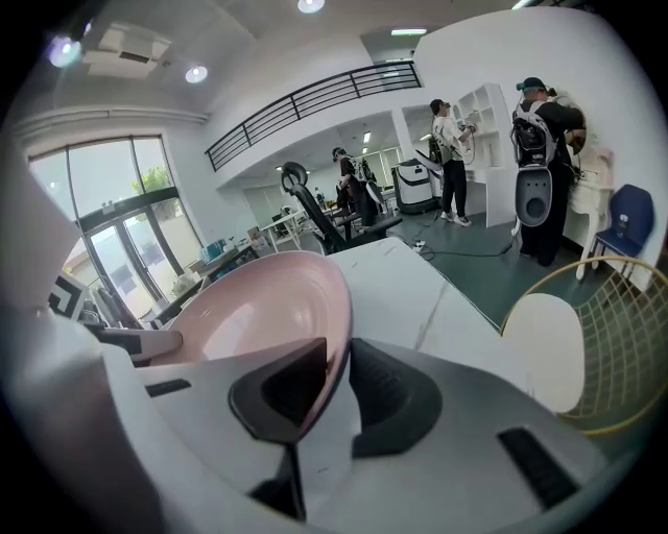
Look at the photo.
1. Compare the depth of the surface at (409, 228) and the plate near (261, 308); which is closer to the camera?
the plate near (261, 308)
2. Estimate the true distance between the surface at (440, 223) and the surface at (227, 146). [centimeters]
573 cm
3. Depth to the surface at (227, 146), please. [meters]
3.35 m
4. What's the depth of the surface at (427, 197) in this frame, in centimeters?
275 cm
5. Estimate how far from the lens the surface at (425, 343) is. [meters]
0.16 m
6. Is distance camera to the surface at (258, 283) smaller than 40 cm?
yes
